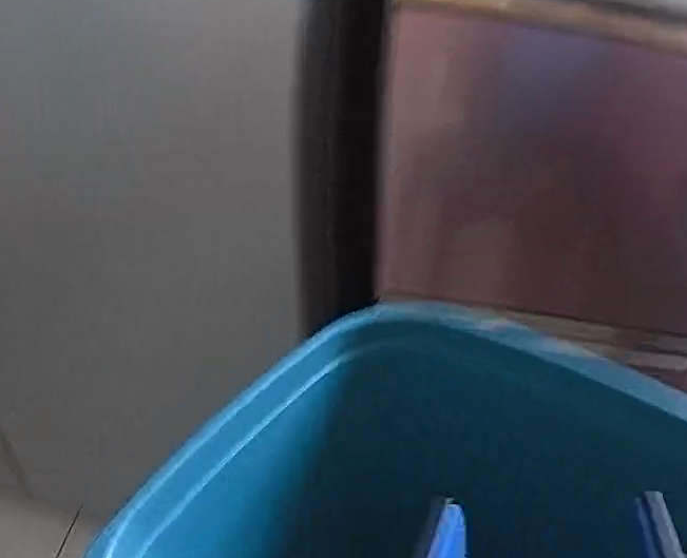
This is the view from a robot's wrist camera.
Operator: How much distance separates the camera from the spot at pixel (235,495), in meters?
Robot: about 0.217 m
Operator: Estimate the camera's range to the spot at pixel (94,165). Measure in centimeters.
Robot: about 53.4 cm
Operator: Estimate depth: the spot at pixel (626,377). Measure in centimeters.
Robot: about 21.3 cm
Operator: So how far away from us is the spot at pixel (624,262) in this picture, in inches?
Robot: about 21.8 in
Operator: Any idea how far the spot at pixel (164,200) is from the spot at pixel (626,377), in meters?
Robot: about 0.423 m
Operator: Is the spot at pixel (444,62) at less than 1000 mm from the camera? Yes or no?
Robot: yes
